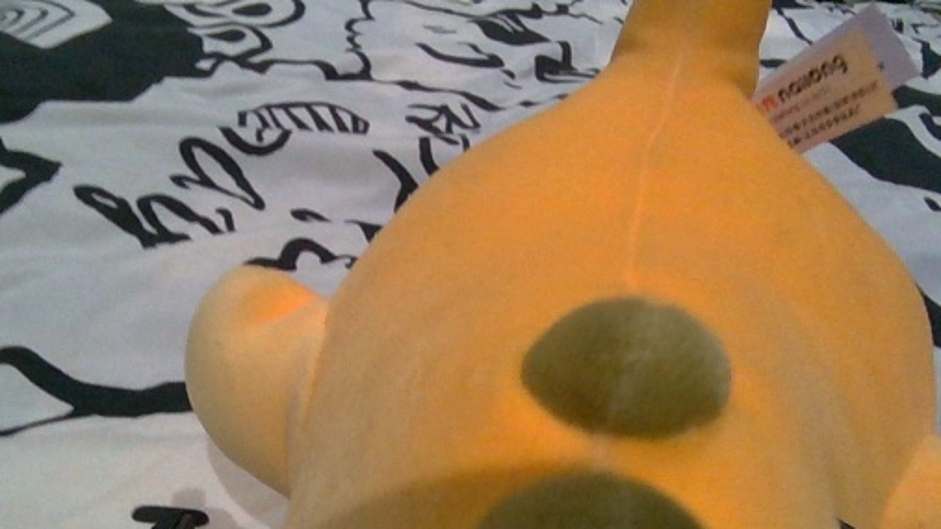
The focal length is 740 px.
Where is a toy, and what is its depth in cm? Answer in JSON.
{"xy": [639, 180], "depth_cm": 12.2}
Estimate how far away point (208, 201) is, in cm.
33.3
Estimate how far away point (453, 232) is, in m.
0.12
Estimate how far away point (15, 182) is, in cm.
31.7
